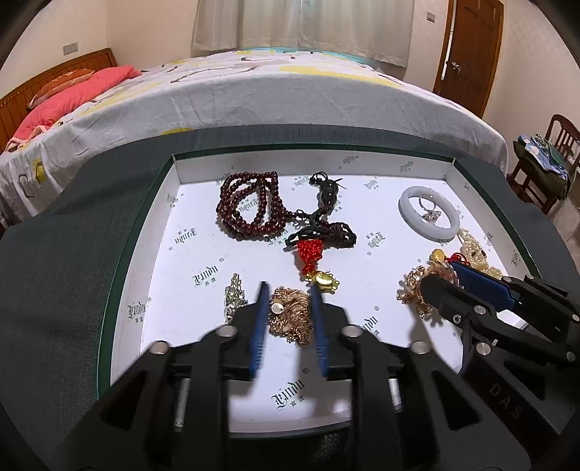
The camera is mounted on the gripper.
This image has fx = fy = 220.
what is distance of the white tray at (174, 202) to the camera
around 19 centimeters
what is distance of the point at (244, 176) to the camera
around 19 centimeters
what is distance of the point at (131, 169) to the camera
around 25 centimeters
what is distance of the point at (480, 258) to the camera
around 14 centimeters
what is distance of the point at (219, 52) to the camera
around 118 centimeters
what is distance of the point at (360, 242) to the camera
around 16 centimeters
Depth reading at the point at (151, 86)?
around 40 centimeters
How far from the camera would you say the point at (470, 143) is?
around 37 centimeters
